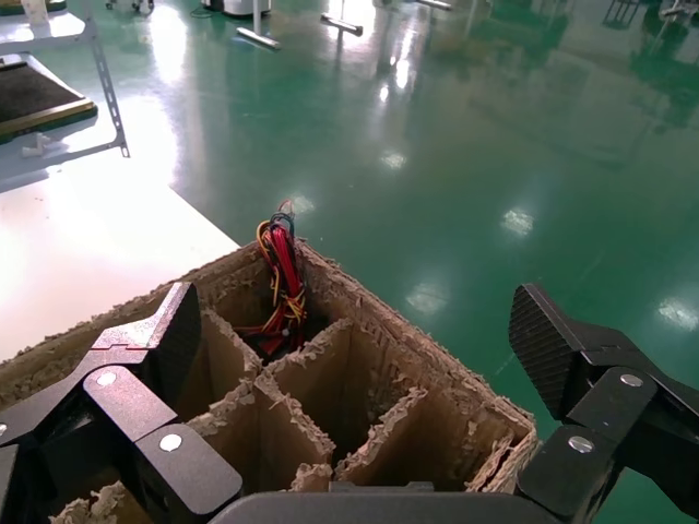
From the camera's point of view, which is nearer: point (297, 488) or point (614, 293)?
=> Point (297, 488)
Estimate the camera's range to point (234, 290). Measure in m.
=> 0.40 metres
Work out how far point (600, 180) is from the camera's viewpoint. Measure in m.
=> 2.43 metres
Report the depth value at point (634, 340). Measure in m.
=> 1.64 metres
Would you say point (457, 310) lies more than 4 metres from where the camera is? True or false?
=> False
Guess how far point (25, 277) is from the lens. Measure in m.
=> 0.73 metres
